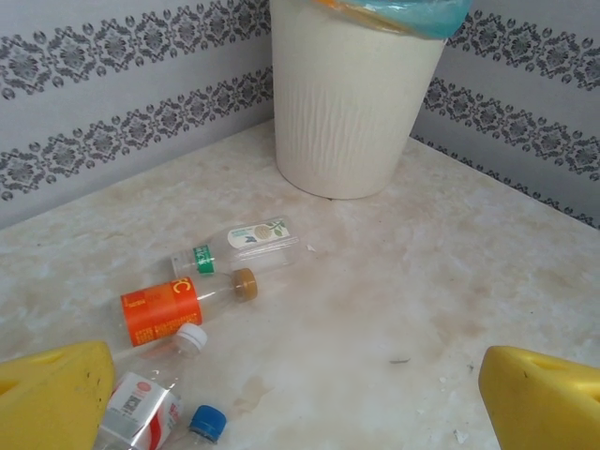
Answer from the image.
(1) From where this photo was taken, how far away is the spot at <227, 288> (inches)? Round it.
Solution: 17
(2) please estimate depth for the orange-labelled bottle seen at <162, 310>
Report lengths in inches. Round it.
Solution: 15
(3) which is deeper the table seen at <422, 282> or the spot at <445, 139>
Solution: spot at <445, 139>
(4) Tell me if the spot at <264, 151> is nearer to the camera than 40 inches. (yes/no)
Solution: yes
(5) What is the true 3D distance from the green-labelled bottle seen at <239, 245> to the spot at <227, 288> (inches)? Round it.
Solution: 2
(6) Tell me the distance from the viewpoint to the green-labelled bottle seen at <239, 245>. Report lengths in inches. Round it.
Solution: 18
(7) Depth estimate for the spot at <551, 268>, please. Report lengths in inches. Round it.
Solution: 21
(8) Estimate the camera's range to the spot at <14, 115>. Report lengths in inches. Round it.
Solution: 19
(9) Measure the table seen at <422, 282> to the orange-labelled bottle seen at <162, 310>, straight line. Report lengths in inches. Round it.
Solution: 13
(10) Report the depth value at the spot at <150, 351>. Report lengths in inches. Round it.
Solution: 16
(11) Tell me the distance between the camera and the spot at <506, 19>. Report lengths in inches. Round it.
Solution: 24
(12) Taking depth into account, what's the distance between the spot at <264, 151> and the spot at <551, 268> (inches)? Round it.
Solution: 20
